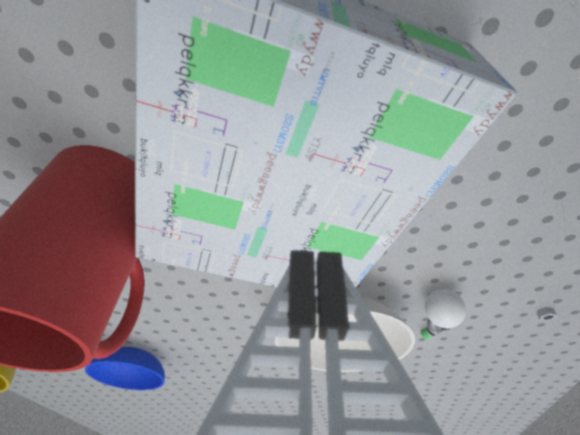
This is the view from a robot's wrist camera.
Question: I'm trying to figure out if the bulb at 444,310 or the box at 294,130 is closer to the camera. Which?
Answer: The box, I think.

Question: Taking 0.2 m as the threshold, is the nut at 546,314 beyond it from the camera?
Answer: Yes

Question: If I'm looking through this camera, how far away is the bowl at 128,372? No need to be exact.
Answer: That's 0.43 m.

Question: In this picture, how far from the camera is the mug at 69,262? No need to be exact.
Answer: Roughly 0.16 m.

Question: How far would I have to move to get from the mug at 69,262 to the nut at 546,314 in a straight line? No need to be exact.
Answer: Roughly 0.37 m in a straight line.

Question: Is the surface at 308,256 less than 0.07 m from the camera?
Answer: No

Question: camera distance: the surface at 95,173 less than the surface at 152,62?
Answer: No

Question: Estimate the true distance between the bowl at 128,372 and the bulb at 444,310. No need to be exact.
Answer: Estimated: 0.39 m.

